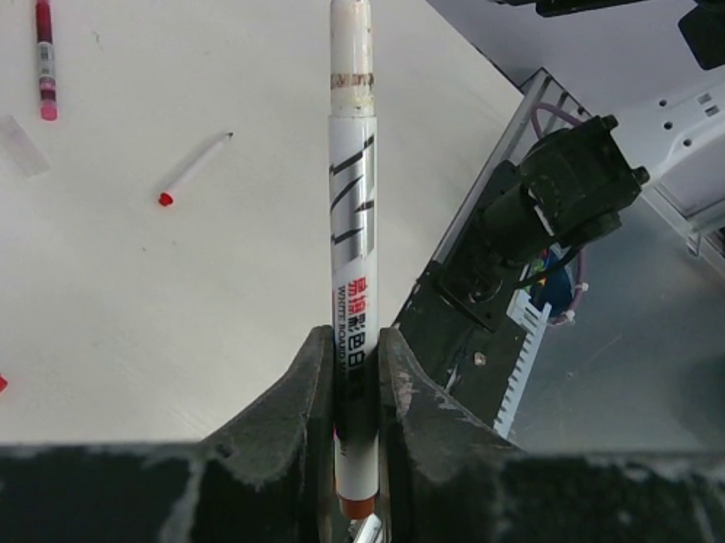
1. Determine whether pixel 677,147 or pixel 104,297 is closer to the camera.
pixel 104,297
2. Determine whether pixel 692,447 or pixel 140,347 is closer to the camera.
pixel 140,347
3. Determine whether pixel 203,355 or pixel 297,258 is closer to the camera.
pixel 203,355
4. Checking: how far is pixel 243,265 from my camera right now in inches?
15.8
5. Roughly how far is pixel 203,355 from pixel 140,347 in the actual scene in inches?
1.5
6. Please compute the straight-line distance between pixel 677,147 and pixel 692,447. [inches]
13.0
